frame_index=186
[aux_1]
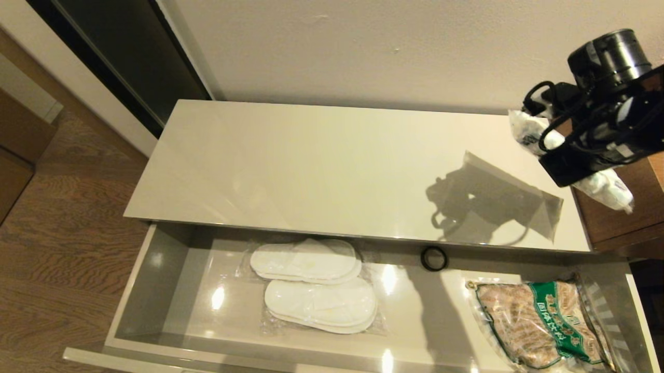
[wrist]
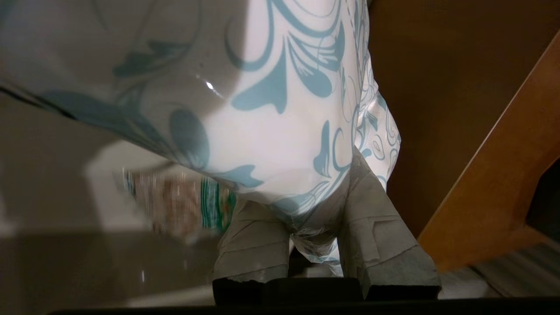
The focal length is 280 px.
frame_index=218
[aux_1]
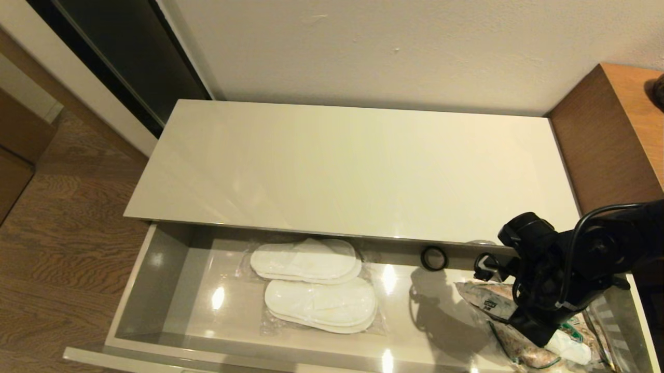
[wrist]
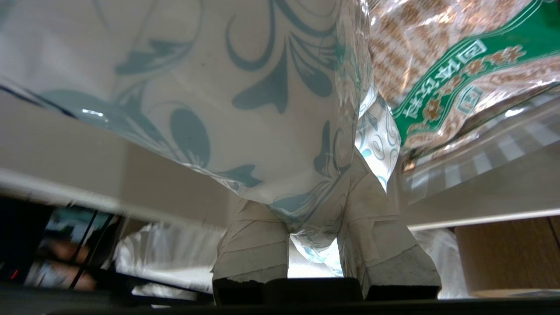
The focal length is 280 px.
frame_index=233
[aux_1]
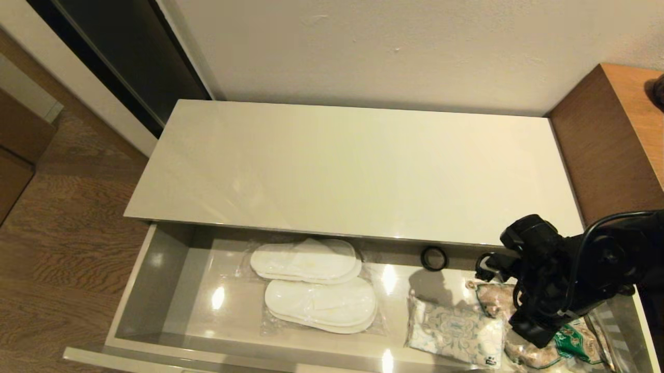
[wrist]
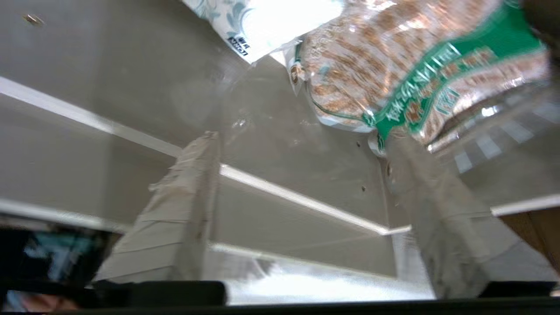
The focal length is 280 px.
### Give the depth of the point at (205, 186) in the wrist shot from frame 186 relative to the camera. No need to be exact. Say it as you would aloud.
seventeen inches

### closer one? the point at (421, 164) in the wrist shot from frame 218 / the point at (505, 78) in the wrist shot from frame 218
the point at (505, 78) in the wrist shot from frame 218

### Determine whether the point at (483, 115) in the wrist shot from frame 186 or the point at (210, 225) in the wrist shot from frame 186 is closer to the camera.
the point at (483, 115) in the wrist shot from frame 186

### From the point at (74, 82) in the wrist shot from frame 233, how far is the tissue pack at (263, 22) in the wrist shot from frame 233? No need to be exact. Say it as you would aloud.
five inches

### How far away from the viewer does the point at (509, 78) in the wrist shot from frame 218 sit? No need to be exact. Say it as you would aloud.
ten inches

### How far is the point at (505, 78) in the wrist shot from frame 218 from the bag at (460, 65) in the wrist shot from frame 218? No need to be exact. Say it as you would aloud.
two inches

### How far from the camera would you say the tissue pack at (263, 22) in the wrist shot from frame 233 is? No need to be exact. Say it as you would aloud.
eight inches

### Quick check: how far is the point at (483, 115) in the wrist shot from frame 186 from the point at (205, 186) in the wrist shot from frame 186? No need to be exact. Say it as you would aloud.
fourteen inches

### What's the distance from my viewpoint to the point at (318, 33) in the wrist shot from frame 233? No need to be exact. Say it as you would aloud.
nine inches

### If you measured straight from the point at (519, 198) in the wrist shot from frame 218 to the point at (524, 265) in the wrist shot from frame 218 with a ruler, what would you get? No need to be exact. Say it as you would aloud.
fourteen inches

